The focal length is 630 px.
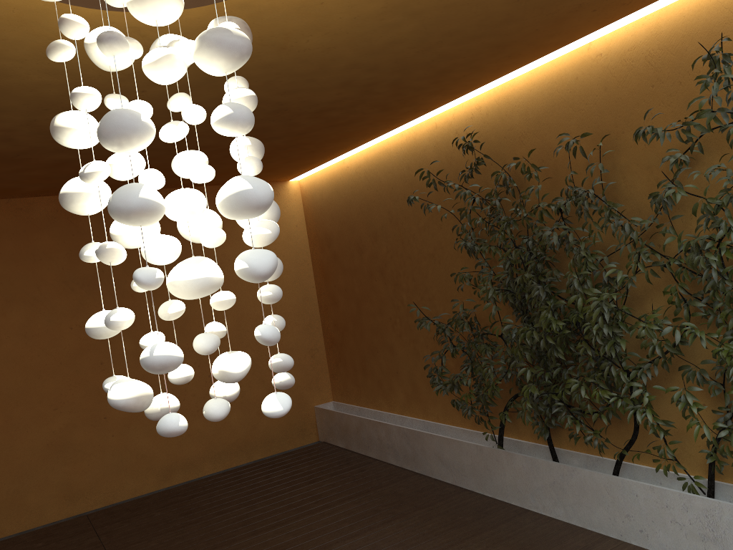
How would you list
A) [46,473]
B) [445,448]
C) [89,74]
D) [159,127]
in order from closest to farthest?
[89,74] → [159,127] → [445,448] → [46,473]

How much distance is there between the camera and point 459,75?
410 cm

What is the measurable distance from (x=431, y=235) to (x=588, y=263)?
71.6 inches

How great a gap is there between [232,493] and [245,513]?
617mm

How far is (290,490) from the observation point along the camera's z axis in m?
5.65

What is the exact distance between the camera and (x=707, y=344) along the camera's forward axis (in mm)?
3453

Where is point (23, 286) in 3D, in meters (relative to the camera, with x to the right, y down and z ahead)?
(-3.16, 0.10, 5.85)

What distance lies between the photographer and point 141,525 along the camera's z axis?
17.6 feet

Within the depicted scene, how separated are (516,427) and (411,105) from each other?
2.55 meters

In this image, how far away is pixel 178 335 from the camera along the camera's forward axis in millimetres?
6539

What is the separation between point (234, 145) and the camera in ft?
6.74

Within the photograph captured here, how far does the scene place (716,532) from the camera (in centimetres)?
329

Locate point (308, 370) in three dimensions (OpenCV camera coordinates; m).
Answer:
(-0.67, 1.09, 7.26)

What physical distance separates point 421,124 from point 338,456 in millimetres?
3402

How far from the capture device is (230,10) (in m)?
2.64

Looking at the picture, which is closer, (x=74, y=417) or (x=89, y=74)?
(x=89, y=74)

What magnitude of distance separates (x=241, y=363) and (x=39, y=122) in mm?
2623

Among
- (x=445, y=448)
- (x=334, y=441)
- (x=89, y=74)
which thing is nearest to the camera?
(x=89, y=74)

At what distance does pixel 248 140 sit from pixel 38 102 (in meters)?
1.97

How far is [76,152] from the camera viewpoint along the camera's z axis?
15.0 ft

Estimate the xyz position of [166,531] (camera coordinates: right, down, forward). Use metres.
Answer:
(-1.62, 2.07, 5.13)

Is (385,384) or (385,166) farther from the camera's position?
(385,384)

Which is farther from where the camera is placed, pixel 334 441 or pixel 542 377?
pixel 334 441
